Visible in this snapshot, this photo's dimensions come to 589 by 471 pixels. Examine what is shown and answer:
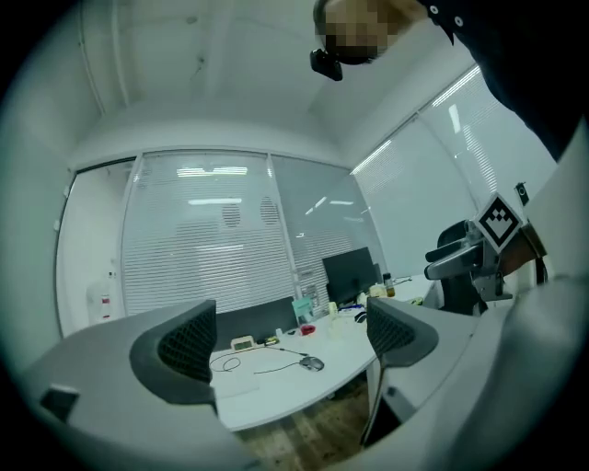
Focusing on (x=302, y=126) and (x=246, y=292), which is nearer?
(x=246, y=292)

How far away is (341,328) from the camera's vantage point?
2.564ft

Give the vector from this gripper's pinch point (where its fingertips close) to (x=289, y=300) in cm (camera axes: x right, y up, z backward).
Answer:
(-4.6, -41.7, -83.8)

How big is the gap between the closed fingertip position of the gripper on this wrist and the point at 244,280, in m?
0.93

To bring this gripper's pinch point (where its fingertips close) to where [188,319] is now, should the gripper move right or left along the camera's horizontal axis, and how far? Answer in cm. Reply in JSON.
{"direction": "left", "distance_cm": 5.8}

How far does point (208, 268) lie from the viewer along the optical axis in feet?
2.79

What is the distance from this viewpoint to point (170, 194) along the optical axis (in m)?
0.86

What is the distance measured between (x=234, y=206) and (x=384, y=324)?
1.15 metres

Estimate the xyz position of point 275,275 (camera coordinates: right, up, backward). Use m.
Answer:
(-0.144, -0.302, -1.014)

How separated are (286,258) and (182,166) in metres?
1.21

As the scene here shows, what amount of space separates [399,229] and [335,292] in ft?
3.39

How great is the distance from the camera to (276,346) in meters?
0.69

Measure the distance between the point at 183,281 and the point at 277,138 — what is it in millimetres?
1685

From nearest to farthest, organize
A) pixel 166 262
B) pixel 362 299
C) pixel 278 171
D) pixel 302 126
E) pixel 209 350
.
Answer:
pixel 209 350
pixel 166 262
pixel 362 299
pixel 278 171
pixel 302 126

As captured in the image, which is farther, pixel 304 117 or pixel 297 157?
pixel 304 117

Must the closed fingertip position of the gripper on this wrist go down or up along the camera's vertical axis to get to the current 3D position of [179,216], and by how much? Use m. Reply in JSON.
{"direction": "up", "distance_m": 0.194}

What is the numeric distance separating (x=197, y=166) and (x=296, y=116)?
1685mm

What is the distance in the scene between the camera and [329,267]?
1057 mm

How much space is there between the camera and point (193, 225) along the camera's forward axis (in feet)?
2.90

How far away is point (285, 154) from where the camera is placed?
1345 mm

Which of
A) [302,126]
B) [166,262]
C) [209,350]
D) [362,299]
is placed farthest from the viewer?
[302,126]

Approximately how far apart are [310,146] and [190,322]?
196.4 cm

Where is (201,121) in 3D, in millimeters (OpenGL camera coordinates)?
(-1045, 1271, -1112)

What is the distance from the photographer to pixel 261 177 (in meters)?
1.21

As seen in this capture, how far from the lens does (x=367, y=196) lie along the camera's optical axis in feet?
5.35

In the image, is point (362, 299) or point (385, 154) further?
point (385, 154)

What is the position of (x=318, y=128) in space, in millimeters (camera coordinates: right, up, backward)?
(380, 1691, -1853)
